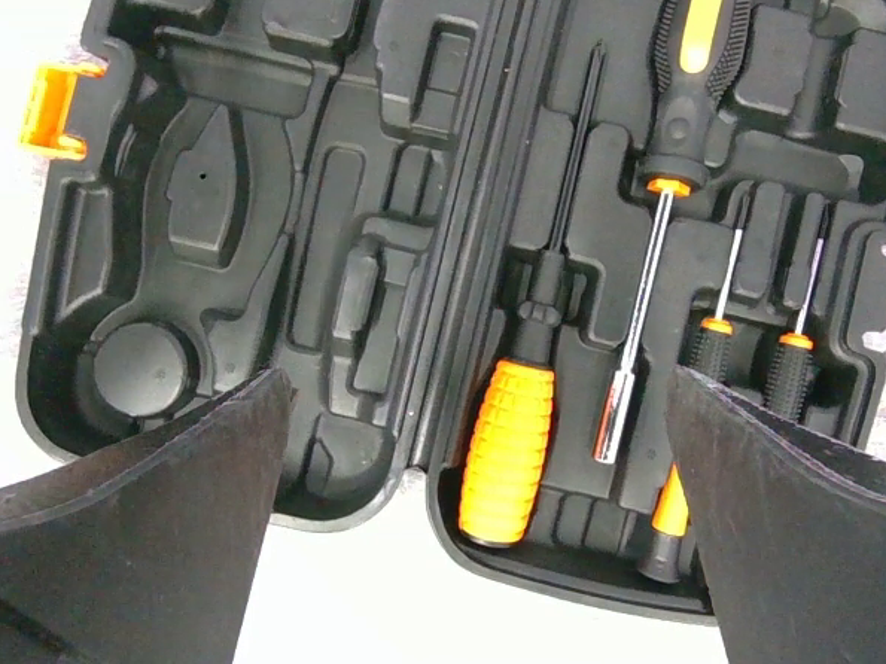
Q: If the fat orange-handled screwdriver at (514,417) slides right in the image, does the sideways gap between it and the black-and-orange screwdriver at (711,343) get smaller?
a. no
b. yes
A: b
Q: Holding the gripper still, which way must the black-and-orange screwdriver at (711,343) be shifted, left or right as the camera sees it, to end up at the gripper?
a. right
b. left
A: b
